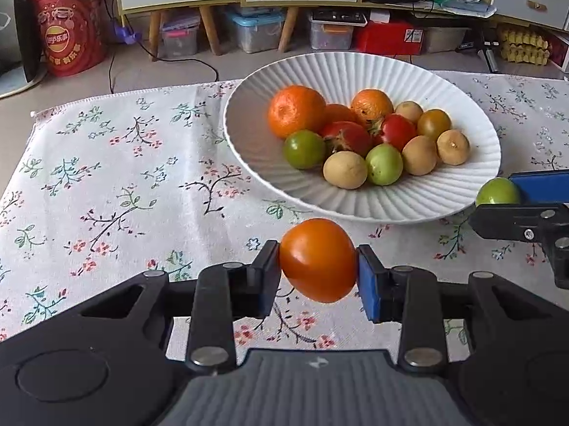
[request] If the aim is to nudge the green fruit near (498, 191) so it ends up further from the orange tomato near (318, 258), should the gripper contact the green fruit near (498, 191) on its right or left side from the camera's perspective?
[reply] left
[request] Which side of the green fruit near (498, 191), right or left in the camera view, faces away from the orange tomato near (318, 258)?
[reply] right
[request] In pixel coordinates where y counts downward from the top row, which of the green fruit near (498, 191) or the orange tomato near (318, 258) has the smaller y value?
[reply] the green fruit
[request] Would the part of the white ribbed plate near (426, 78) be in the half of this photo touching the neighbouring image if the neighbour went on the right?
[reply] yes
